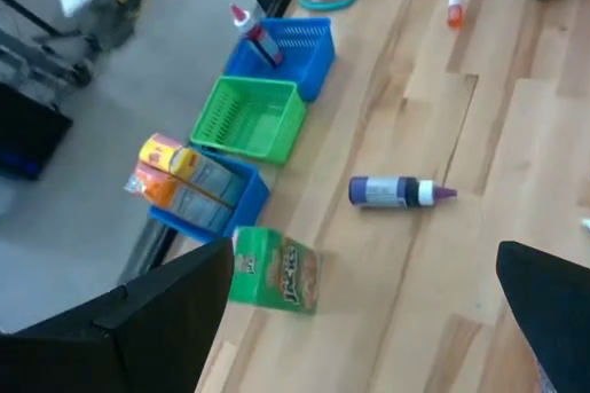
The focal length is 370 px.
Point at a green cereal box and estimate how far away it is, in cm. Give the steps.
Location: (277, 265)
Edges: (269, 307), (280, 232)
Span in pixels = sqrt((280 - 269)^2 + (307 - 232)^2) = 76 px
True span ≈ 7.2 cm
Distance = focal length * true span / span in pixels = 370 * 7.2 / 76 = 35.1 cm
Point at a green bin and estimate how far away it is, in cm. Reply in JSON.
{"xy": [252, 117], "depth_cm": 58.4}
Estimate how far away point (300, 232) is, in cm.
47.9
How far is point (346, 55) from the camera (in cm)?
55.9
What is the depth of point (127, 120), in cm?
219.9
